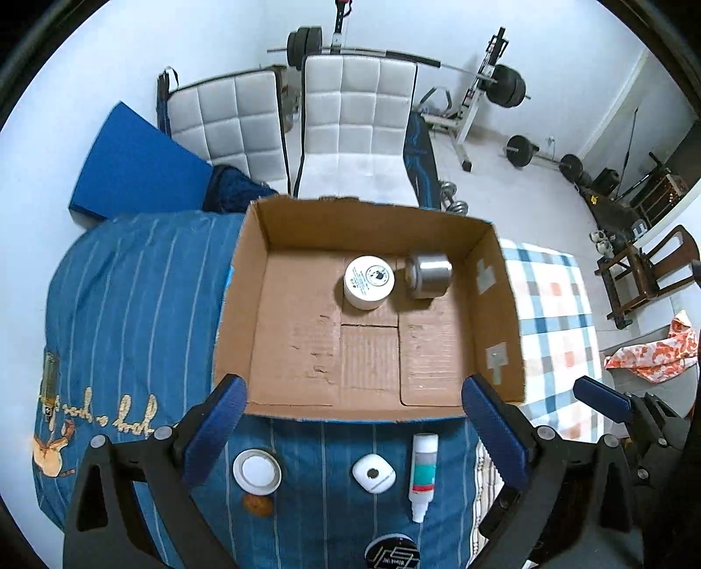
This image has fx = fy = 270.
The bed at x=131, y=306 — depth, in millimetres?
332 millimetres

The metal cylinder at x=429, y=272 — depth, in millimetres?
342 millimetres

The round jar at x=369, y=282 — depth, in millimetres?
360 millimetres

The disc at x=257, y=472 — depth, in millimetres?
272 millimetres

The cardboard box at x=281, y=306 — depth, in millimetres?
372 millimetres

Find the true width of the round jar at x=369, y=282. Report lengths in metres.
0.069 metres

